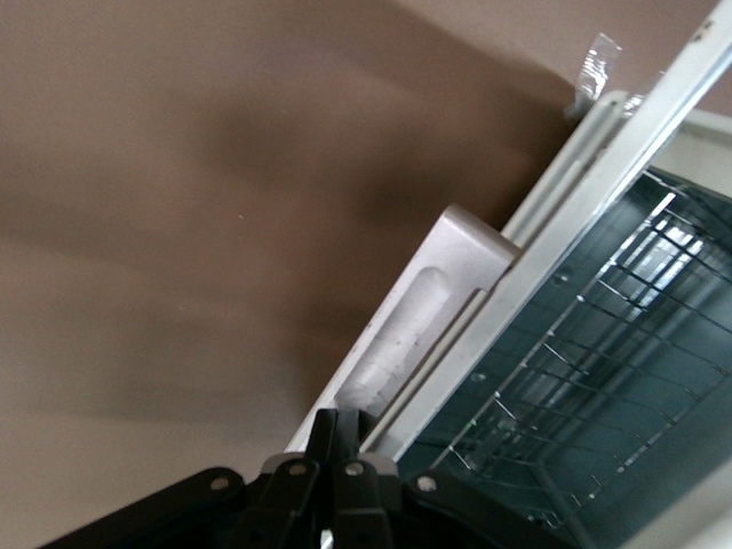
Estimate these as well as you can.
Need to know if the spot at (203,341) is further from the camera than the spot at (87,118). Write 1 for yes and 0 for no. 1
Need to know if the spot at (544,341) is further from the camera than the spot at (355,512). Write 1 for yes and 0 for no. 1
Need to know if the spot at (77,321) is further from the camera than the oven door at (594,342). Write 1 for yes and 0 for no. 0
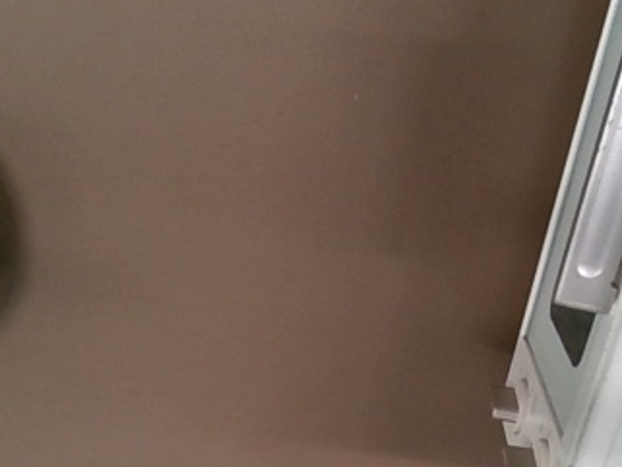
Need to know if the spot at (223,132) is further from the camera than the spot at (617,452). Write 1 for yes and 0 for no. 1
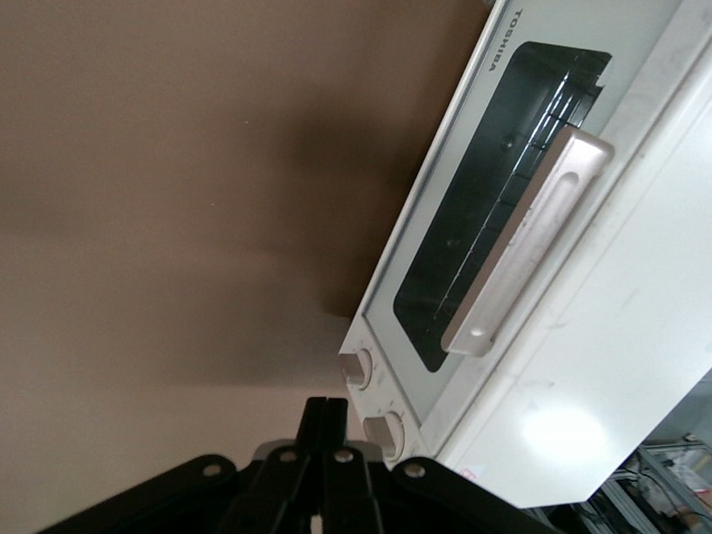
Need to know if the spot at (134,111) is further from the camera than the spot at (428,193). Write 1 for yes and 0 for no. 0
